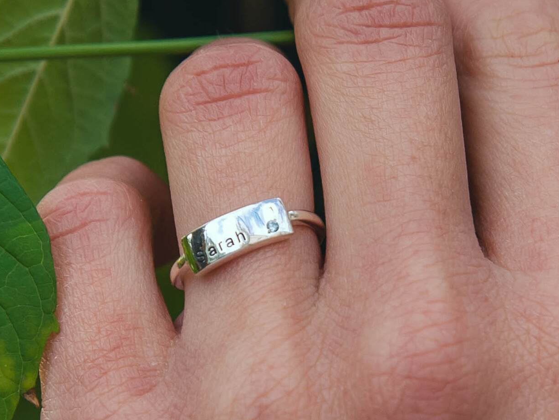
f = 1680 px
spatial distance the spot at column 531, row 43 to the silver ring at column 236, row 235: 49 millimeters.
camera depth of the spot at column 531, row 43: 232 millimeters.
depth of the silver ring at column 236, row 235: 225 millimeters.
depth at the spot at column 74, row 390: 225 millimeters.
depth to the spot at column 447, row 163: 224 millimeters.
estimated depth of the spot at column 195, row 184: 230 millimeters.
